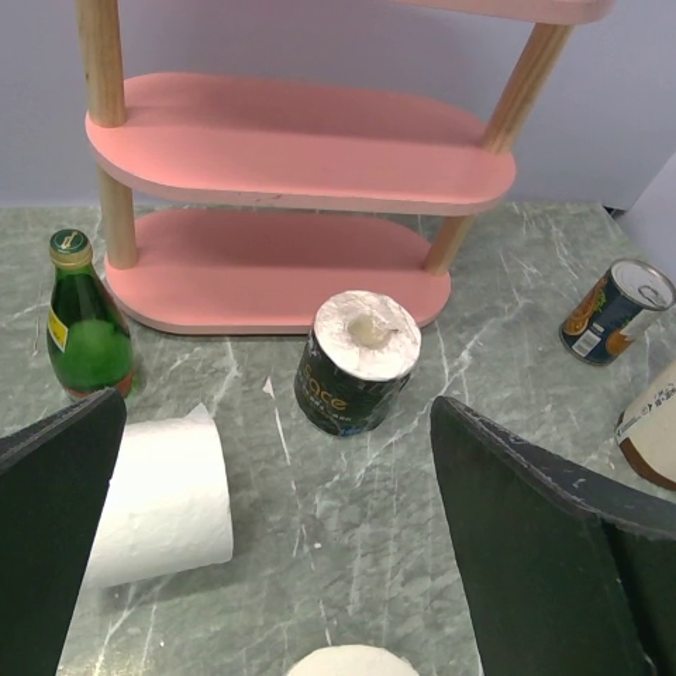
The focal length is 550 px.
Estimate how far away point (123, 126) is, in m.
0.461
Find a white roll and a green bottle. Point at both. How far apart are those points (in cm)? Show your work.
White roll: pixel (165, 521), depth ≈ 36.5 cm
Green bottle: pixel (90, 345), depth ≈ 44.1 cm
Difference in the image plane ≈ 14.0 cm
Depth difference = 44.1 - 36.5 = 7.6 cm
Distance = √(difference in the image plane² + depth difference²) = √(14.0² + 7.6²) = 15.9 cm
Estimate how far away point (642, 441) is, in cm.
55.7
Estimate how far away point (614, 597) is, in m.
0.063
